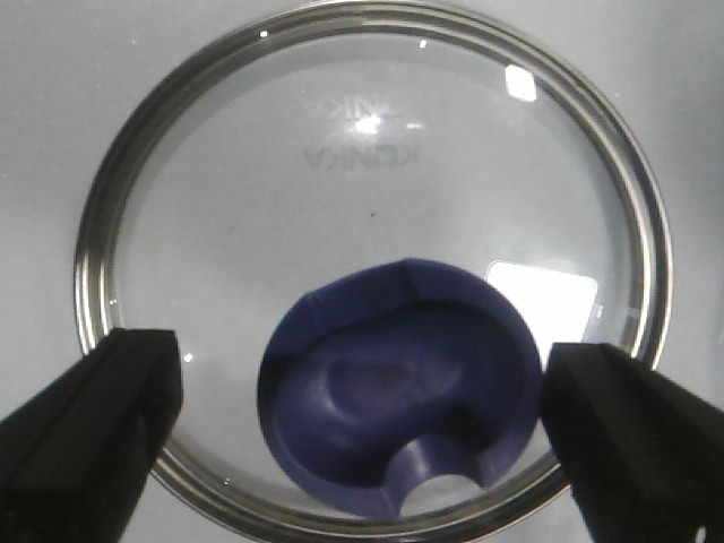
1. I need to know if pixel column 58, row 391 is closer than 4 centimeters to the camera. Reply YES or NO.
NO
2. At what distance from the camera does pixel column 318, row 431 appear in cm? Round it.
12 centimeters
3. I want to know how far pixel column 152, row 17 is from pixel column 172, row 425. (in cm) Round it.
11 centimeters
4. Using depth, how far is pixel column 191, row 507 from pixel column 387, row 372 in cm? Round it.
10 centimeters
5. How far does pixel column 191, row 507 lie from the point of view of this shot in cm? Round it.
18 centimeters
